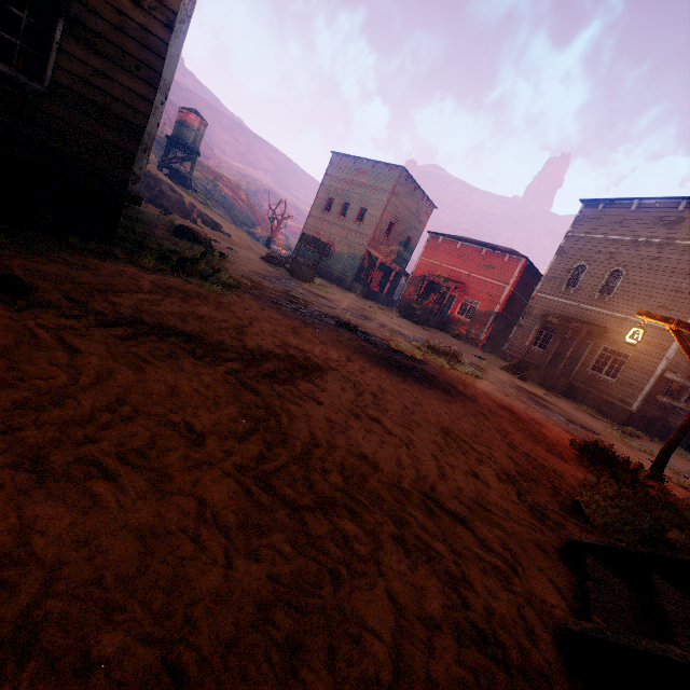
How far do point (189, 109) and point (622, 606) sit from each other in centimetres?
3979

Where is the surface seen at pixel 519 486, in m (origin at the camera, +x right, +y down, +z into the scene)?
(1.89, 1.54, 3.74)

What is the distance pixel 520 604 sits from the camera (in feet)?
6.57

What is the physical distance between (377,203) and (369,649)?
103ft

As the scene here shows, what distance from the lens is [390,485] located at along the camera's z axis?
8.71 ft

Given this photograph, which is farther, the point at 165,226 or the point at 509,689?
the point at 165,226

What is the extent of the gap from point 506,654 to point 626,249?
75.0 feet

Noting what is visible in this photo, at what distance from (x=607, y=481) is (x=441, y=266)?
77.1 ft

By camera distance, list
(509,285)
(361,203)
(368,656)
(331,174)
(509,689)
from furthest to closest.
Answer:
(331,174) → (361,203) → (509,285) → (509,689) → (368,656)

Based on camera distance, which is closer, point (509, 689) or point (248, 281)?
point (509, 689)

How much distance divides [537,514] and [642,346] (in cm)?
1820

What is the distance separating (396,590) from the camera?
1.72 metres

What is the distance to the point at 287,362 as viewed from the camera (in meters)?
4.35

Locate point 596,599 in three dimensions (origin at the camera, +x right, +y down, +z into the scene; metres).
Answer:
(1.51, 1.53, 2.07)

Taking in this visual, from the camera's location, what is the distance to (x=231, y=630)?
123 cm

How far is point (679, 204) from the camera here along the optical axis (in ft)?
55.4

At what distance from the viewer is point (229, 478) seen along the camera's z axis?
76.7 inches

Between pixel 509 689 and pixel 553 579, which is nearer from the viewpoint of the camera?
pixel 509 689

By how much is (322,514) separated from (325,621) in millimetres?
598

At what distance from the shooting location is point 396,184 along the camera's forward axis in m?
29.0

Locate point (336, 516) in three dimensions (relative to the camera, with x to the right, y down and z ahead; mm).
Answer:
(-48, 1025, 2057)

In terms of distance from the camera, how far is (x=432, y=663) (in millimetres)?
1432

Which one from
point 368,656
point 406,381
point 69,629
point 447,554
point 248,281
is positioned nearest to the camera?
point 69,629
